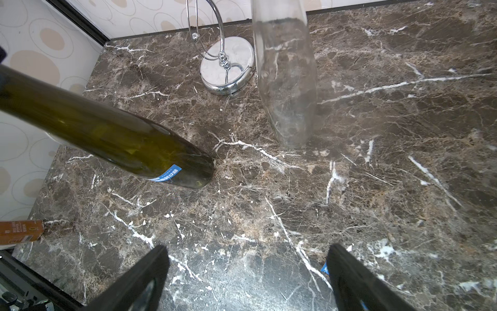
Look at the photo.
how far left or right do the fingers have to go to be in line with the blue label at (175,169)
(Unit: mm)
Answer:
left by 112 mm
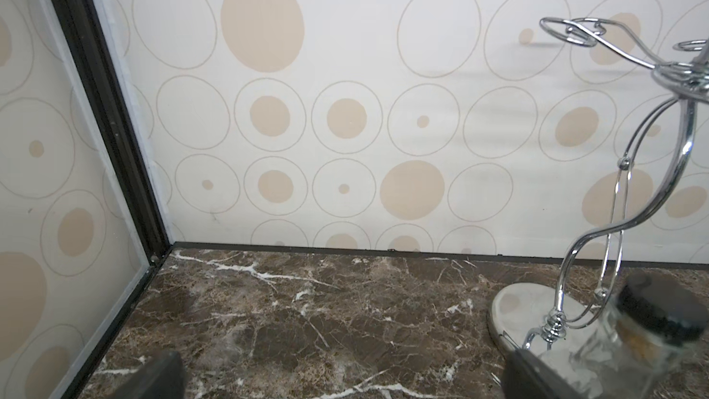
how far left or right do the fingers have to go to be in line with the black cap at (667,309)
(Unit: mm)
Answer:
right by 132 mm
